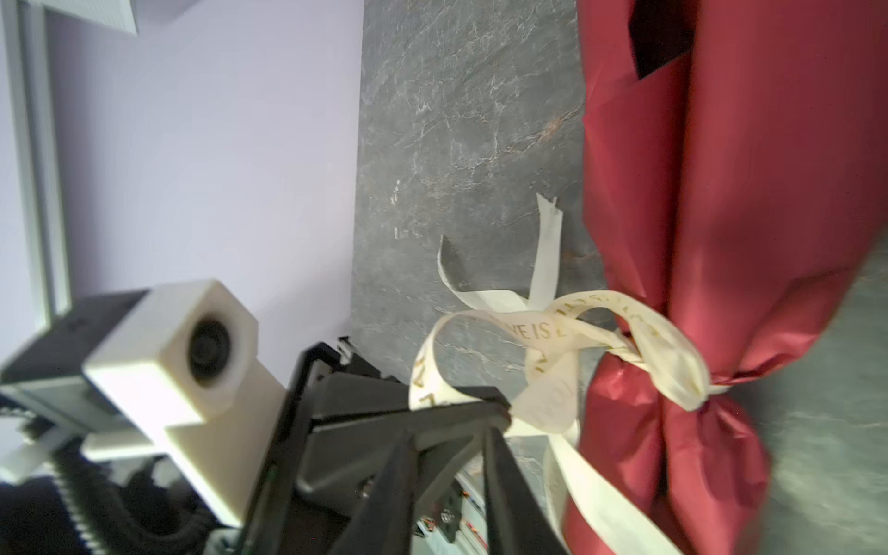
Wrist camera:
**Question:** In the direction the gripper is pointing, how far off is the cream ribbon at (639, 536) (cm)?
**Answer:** 1.5 cm

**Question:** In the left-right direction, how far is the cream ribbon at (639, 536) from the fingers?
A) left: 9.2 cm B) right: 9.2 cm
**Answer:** B

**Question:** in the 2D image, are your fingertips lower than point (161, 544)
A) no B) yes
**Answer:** A

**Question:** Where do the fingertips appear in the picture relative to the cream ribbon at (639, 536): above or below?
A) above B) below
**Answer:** A

